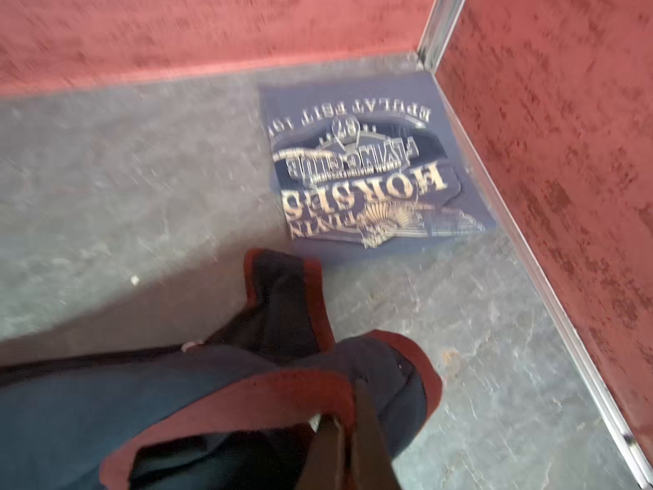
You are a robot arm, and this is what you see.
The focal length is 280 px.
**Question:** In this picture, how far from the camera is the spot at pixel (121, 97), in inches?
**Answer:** 16.1

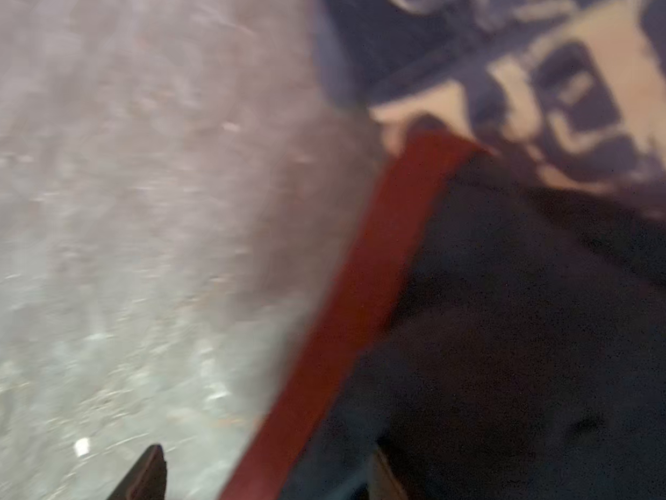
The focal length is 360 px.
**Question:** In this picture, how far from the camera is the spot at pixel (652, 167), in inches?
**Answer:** 3.5

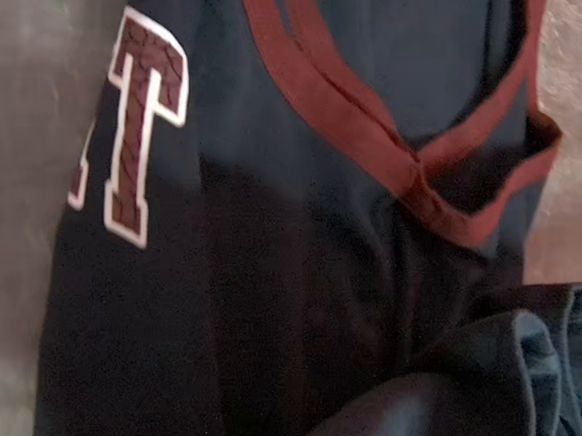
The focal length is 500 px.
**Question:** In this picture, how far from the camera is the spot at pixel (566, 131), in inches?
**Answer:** 12.8

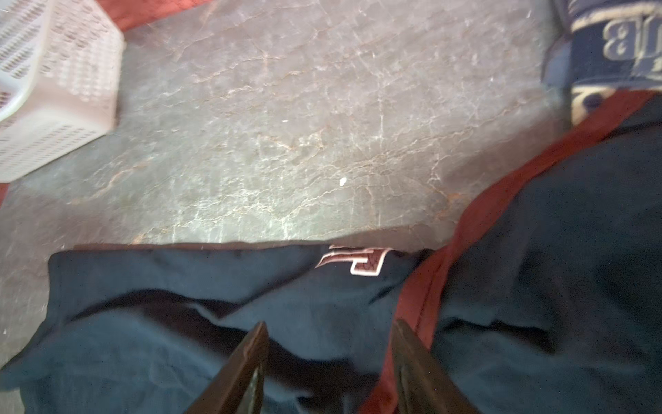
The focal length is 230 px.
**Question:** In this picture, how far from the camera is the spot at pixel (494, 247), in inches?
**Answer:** 5.6

